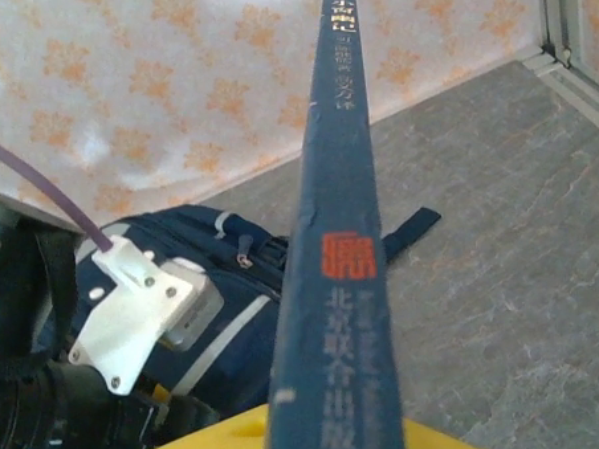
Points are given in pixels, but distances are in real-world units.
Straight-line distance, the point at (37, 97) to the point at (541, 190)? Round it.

57 centimeters

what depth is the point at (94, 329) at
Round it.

29 centimeters

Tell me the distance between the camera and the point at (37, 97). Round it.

63 centimeters

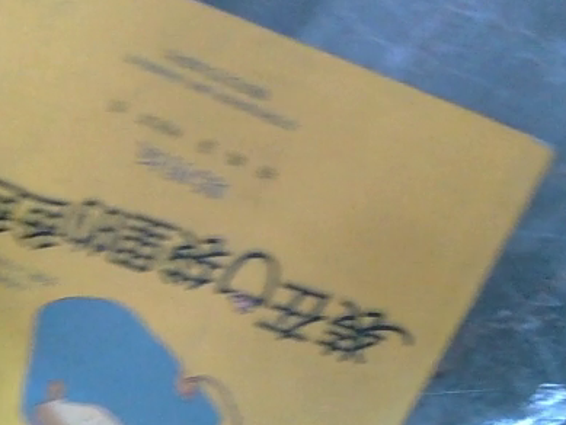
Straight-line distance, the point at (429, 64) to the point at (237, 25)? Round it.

5 centimeters

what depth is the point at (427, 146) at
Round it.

13 centimeters

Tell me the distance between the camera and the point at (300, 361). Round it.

14 centimeters

